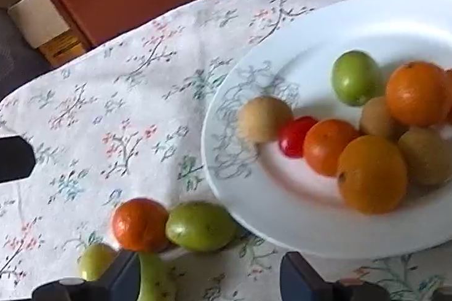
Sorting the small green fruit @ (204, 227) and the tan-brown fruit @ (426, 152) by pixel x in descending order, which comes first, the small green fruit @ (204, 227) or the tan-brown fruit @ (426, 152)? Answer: the tan-brown fruit
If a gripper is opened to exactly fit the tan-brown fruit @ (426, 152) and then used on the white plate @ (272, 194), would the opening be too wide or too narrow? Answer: too narrow
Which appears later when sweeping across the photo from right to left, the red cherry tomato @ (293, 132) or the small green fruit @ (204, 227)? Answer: the small green fruit
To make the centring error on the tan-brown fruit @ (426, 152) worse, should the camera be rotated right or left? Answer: left
